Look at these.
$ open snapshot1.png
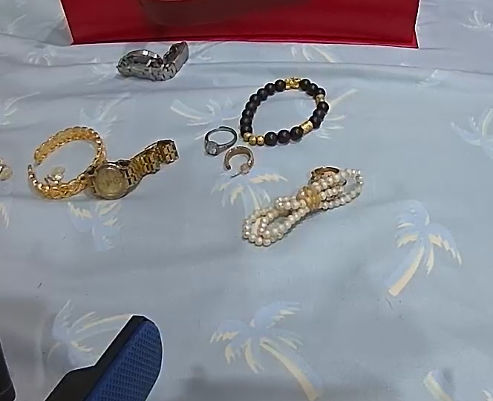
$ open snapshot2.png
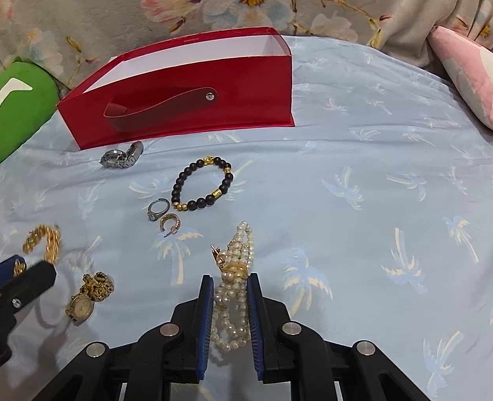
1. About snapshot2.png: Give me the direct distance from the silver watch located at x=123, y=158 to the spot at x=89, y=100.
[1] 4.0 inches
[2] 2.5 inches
1
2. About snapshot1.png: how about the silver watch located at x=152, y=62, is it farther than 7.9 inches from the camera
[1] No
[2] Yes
2
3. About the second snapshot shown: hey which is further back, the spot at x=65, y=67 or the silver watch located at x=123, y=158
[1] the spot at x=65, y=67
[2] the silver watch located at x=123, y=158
1
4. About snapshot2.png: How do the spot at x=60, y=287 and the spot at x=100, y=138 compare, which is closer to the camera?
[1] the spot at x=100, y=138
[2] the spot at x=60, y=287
2
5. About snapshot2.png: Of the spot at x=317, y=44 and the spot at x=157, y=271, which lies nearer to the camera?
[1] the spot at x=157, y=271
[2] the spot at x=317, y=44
1
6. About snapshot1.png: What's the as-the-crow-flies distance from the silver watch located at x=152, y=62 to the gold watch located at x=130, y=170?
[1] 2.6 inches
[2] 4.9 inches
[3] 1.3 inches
2
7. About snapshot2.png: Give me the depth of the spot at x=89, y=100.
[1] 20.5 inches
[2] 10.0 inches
2
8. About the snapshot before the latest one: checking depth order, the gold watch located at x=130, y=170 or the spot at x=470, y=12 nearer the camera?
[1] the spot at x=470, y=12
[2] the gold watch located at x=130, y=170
2
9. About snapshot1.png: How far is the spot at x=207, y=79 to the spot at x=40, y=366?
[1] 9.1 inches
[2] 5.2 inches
1
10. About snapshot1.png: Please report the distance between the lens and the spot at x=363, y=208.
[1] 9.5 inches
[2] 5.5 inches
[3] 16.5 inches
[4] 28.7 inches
1
